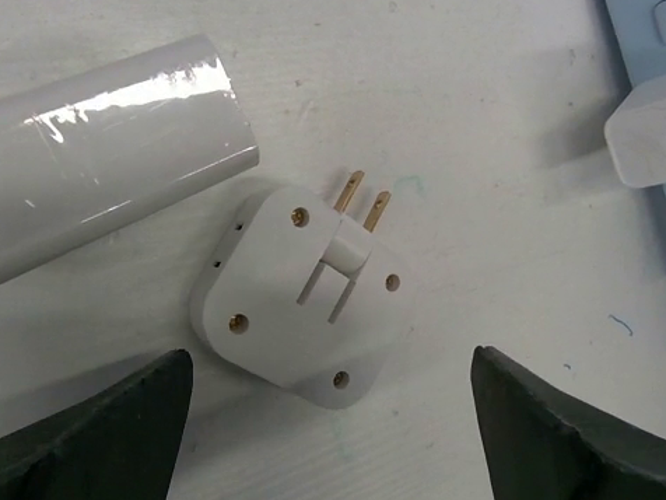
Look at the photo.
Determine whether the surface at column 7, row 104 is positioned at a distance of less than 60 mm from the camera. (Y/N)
N
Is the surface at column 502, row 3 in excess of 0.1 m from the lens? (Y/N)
Y
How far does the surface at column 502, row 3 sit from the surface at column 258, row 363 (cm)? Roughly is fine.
17 cm
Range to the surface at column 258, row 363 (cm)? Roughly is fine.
16 cm
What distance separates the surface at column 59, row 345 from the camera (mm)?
149 mm
